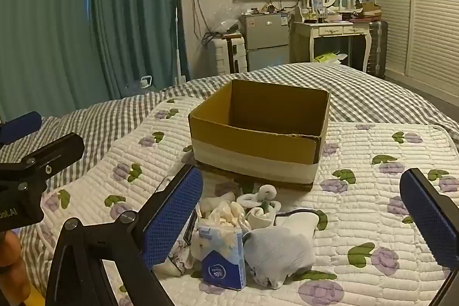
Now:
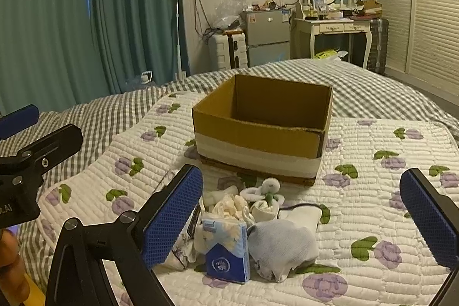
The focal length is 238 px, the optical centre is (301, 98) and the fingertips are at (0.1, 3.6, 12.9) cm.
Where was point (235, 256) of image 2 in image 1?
[231, 263]
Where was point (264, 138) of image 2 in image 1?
[260, 145]
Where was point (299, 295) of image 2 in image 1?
[295, 302]
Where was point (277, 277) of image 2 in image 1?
[273, 284]
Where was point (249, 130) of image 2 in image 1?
[246, 137]
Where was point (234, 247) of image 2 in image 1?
[229, 254]
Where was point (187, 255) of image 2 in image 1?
[184, 261]
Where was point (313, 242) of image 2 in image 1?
[309, 249]
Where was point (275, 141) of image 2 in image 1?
[272, 147]
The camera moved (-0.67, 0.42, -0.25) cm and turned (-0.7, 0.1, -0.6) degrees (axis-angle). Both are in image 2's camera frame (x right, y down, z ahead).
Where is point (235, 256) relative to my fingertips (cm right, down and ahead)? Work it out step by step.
Same point in image 1: (231, 263)
Lens distortion: too large to triangulate
Depth ≈ 20.4 cm
Right of the camera ≈ -7.0 cm
Down from the camera ≈ 16.8 cm
Offset = (right, down, depth) − fingertips = (-7.0, 16.8, 20.4) − (0.1, 3.6, 12.9) = (-7.1, 13.2, 7.5) cm
Would closing now pinch that exact spot? no
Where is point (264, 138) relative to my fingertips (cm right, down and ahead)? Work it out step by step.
Same point in image 1: (260, 145)
Lens distortion: small
With the camera's turn undone = (260, 145) rotated by (0.7, -0.1, 0.6) degrees = (259, 142)
Disparity in x = 259 − 264 = -5 px, too small to triangulate
Depth ≈ 34.8 cm
Right of the camera ≈ -5.6 cm
Down from the camera ≈ 6.0 cm
Offset = (right, down, depth) − fingertips = (-5.6, 6.0, 34.8) − (0.1, 3.6, 12.9) = (-5.7, 2.4, 21.9) cm
Would closing now pinch that exact spot? no
